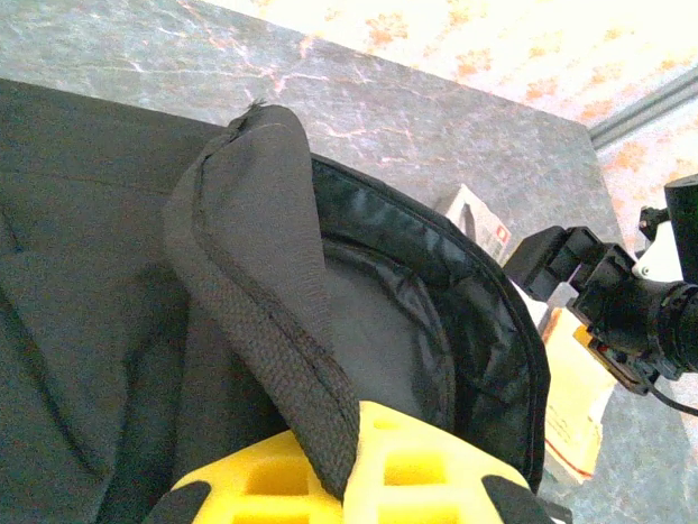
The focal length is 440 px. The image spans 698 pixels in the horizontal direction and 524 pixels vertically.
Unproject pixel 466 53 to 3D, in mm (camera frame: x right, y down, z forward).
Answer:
(153, -273, 578)

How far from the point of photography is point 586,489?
50.1cm

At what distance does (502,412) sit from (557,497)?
0.239 metres

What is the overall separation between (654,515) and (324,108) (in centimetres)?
63.3

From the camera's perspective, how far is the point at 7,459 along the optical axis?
0.198 m

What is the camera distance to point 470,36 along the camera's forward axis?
55.2 cm

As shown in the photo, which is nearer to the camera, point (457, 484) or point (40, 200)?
point (457, 484)

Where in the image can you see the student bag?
[257,274]

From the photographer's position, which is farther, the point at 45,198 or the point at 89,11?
the point at 89,11

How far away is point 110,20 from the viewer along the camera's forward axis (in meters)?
0.387

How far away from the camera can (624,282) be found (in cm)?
32.9

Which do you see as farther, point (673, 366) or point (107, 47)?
point (107, 47)

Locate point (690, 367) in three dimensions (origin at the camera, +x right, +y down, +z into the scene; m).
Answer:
(0.210, 0.065, 0.272)

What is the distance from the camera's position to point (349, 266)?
363 mm

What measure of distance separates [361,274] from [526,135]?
0.453 meters

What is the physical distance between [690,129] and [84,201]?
2.728ft

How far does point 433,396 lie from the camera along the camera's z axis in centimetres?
35.3

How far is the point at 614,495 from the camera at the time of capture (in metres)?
0.523
